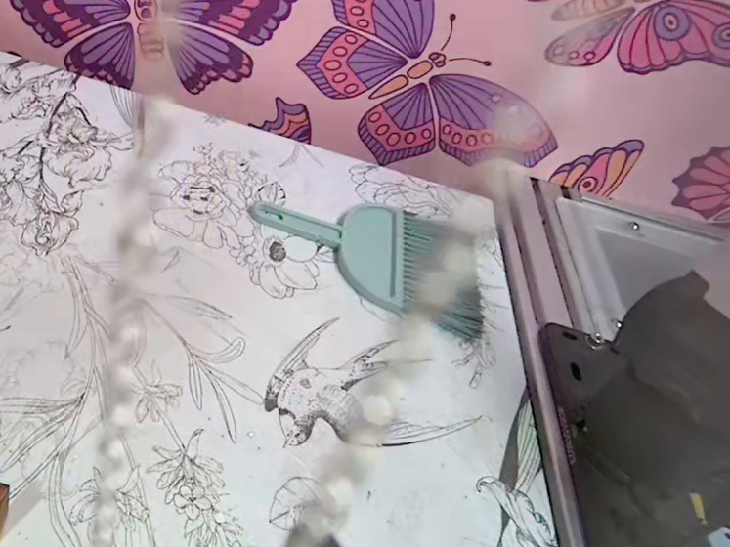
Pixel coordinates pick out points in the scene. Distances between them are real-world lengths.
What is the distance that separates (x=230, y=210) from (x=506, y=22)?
1.013 feet

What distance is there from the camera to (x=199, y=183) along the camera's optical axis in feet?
1.982

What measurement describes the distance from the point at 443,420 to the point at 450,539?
8.1cm

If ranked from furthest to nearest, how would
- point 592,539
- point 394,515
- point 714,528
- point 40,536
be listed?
point 714,528 → point 592,539 → point 394,515 → point 40,536

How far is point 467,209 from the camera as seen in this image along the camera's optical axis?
71.3cm

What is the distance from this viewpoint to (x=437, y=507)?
0.475 m

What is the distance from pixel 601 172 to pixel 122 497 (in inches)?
23.06

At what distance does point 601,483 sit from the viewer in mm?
527

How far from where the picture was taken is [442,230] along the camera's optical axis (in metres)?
0.666

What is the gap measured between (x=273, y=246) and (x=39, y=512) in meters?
0.290

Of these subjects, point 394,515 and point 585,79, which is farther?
point 585,79

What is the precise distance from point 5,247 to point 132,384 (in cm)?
15.3

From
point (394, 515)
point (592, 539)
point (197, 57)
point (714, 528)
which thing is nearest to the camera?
point (394, 515)

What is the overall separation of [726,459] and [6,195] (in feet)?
1.678

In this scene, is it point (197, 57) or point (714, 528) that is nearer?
point (714, 528)

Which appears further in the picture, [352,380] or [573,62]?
[573,62]

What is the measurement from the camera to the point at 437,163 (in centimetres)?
77.9

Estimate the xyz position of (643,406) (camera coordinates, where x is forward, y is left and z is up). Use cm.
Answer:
(49.4, -15.1, -7.0)

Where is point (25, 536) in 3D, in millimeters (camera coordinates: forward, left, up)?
(347, 186, -142)

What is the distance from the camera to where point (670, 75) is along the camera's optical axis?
71.7cm

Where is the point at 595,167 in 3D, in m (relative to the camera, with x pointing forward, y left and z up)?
(0.782, -0.212, 0.105)

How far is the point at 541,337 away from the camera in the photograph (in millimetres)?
613

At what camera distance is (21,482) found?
0.364 meters
